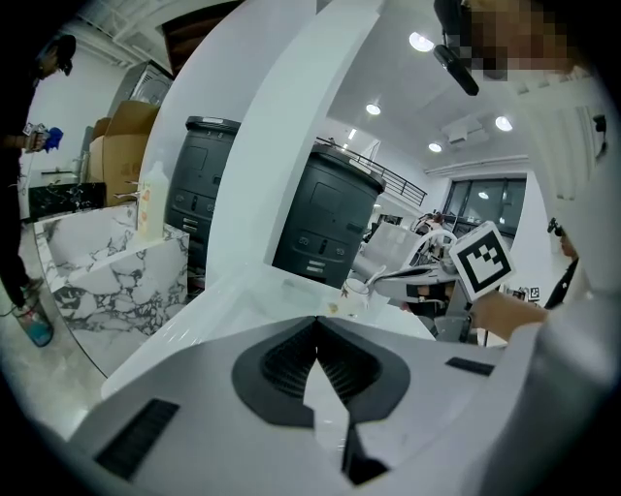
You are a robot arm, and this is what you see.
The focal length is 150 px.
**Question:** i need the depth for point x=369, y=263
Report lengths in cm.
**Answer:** About 132.0 cm.

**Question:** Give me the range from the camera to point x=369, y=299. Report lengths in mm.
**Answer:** About 426 mm.

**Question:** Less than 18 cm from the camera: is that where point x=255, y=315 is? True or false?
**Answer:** False.

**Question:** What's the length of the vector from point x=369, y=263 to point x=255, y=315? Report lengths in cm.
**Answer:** About 118.3 cm.

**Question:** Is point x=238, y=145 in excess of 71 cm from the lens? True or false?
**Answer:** False.

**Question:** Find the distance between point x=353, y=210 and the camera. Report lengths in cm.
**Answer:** About 78.6 cm.

